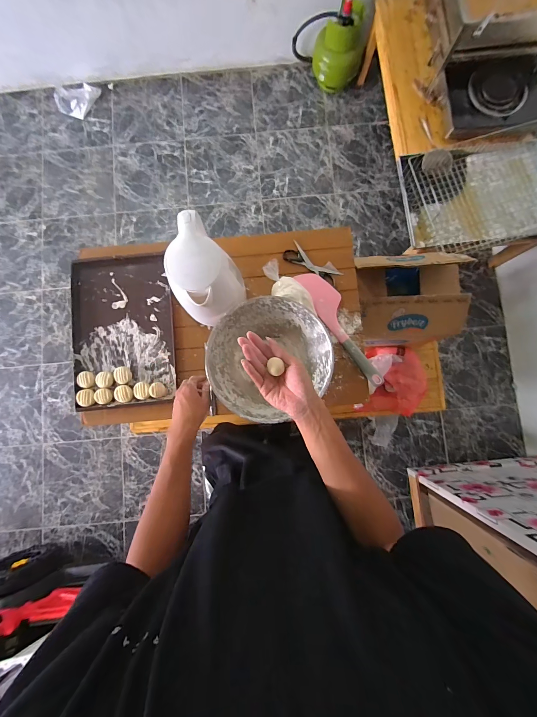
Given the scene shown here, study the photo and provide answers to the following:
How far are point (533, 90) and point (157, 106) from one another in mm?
1703

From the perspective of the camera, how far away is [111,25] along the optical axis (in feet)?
4.633

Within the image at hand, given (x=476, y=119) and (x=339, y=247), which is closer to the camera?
(x=339, y=247)

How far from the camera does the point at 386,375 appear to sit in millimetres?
1069

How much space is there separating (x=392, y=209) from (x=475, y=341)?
79.5cm

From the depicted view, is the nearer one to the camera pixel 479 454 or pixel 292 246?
pixel 292 246

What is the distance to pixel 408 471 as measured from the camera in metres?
1.312

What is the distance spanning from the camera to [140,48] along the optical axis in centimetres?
150.5

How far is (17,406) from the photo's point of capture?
144.7 cm

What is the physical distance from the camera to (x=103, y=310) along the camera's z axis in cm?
71.5

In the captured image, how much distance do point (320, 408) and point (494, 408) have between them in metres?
1.409

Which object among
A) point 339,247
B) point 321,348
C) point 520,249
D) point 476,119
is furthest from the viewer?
point 520,249

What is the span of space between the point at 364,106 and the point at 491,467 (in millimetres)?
1885

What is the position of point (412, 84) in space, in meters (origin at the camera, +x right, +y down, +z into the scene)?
(0.589, -1.120, 1.194)

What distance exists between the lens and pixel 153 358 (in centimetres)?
70.2

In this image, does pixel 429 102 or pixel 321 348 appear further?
pixel 429 102

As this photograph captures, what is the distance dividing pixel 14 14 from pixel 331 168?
1635mm

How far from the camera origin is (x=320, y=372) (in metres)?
0.641

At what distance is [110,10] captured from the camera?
1371 mm

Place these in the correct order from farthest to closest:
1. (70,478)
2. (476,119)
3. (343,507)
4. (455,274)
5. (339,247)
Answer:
(70,478) > (476,119) > (455,274) > (339,247) > (343,507)

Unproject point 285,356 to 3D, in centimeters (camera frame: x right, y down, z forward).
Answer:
(2.8, -0.3, 47.4)

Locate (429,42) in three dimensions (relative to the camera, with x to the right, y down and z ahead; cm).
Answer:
(68.1, -133.4, 123.5)

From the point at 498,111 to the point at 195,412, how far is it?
1.662m
